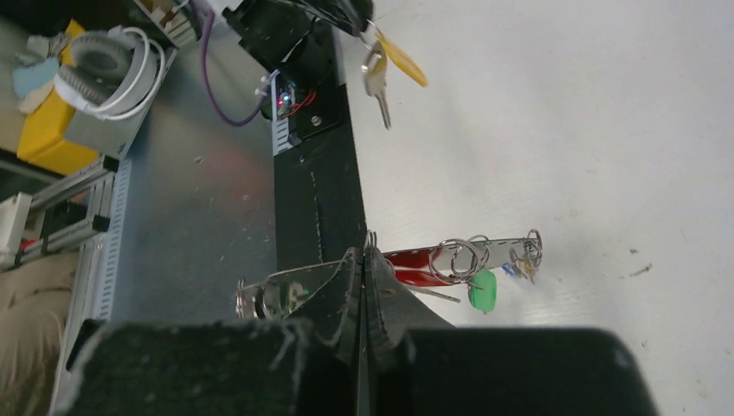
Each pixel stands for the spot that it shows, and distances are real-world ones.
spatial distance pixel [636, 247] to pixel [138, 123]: 77.8 cm
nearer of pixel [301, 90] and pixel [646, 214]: pixel [646, 214]
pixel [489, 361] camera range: 3.1 cm
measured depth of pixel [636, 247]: 30.4 cm
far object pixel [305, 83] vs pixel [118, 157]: pixel [118, 157]
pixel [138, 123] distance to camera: 69.0 cm
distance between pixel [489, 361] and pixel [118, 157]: 81.9 cm
